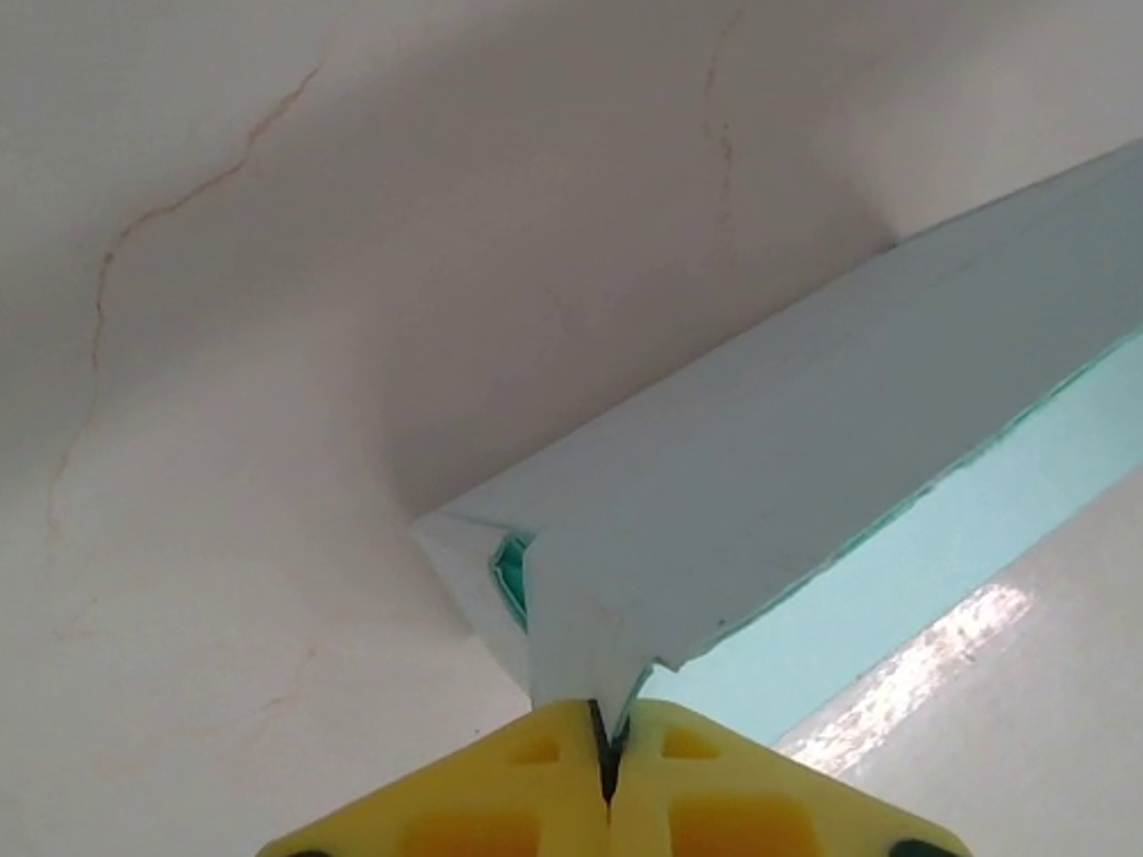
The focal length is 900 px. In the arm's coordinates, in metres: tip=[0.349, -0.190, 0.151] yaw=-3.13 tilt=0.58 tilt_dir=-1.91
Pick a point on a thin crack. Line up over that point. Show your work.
Thin crack: pixel (287, 101)
Spot straight below the gripper: (497, 609)
Gap right in the image ≈ -0.052 m
Gap up in the image ≈ 0.126 m
Image right, in the arm's axes = (cos(yaw), sin(yaw)) = (cos(-3.13), sin(-3.13)) = (-1.000, -0.012)
Image up, in the arm's axes = (-sin(yaw), cos(yaw)) = (0.012, -1.000)
Move = gap right * image right + gap up * image up = -0.052 * (-1.000, -0.012) + 0.126 * (0.012, -1.000) = (0.054, -0.125) m
New position = tip + move = (0.349, -0.190) + (0.054, -0.125) = (0.403, -0.315) m
Distance to move = sqrt(0.054^2 + (-0.125)^2) = 0.136 m
Already lined up (within 0.02 m)? 0.136 >= 0.02, so no
